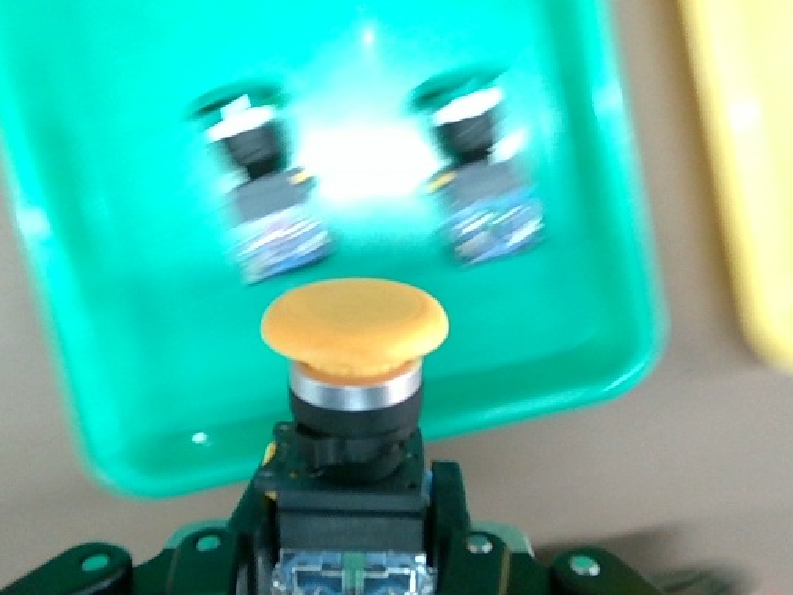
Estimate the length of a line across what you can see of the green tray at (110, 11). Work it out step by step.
Actual span ≈ 25.5 cm
Edges: (14, 203), (623, 95)
Span in the image = √((623 − 14)² + (203 − 95)²) = 619 px
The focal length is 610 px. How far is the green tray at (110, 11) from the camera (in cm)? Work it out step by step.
Depth = focal length × actual span / span in the image = 610 × 25.5 / 619 = 25.1 cm
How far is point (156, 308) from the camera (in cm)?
27.8
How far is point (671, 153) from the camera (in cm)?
27.8
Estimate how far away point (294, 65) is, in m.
0.269
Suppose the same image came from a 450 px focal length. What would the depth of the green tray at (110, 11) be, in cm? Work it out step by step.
Depth = focal length × actual span / span in the image = 450 × 25.5 / 619 = 18.5 cm
